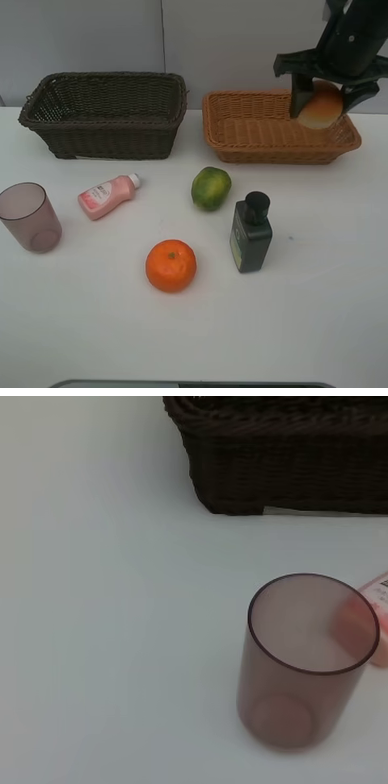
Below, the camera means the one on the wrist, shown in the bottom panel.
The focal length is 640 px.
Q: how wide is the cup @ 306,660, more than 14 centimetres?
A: no
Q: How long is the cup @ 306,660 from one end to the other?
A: Roughly 10.7 centimetres at its longest.
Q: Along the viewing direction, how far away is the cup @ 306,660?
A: Somewhere near 38.4 centimetres.
